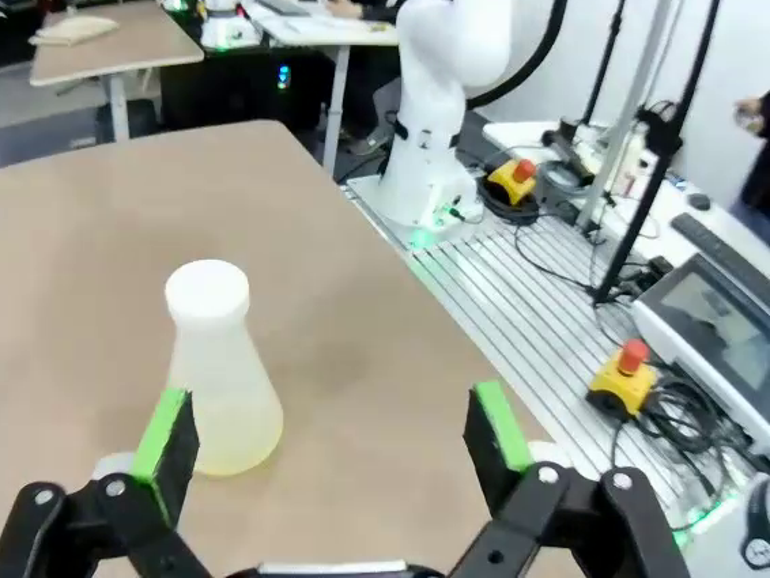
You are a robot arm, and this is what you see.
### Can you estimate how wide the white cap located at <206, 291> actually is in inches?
2.0

